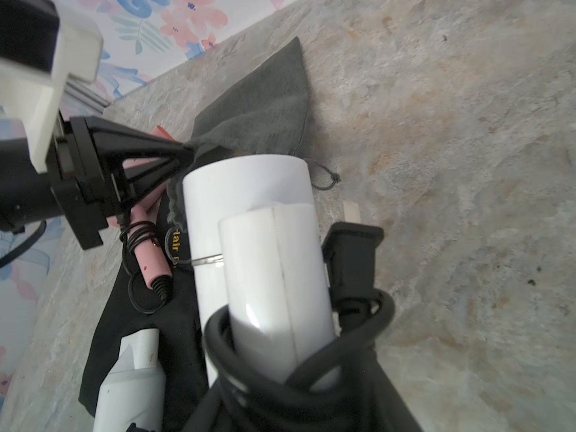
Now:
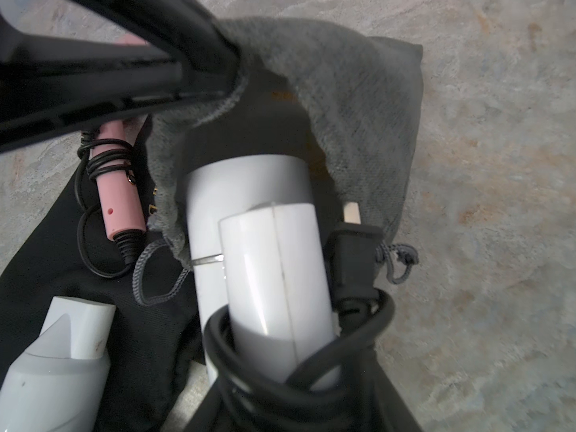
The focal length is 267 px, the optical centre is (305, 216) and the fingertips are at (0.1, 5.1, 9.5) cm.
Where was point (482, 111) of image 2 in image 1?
[366, 91]
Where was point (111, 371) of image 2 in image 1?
[167, 380]
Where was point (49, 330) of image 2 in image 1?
[120, 357]
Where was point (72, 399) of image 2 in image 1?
[141, 397]
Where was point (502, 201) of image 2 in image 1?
[395, 144]
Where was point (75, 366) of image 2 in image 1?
[139, 374]
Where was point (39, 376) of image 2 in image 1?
[117, 383]
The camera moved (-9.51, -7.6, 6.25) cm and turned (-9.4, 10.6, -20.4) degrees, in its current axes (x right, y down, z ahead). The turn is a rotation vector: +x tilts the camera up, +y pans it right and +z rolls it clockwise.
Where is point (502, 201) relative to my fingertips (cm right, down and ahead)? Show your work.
Match in image 1: (395, 144)
Lens distortion: small
With the camera's turn undone = (395, 144) rotated by (9.4, -10.6, 20.4) degrees = (373, 129)
Disparity in x = 373 - 502 = -129 px
Pixels from centre = 373 - 305 = 68 px
Depth = (focal length × move right - pixels from centre × move ahead) / disparity = (267 × (-9.51) - 68 × 6.25) / (-129) = (-2539.17 - 425) / (-129) = -2964.17 / (-129) = 23.0 cm
Right of the camera ≈ 17.2 cm
Down from the camera ≈ -1.2 cm
Offset = (right, down, depth) - fingertips = (17.2, -1.2, 23.0) - (0.1, 5.1, 9.5) = (17.1, -6.3, 13.5) cm
Between the fingers? no
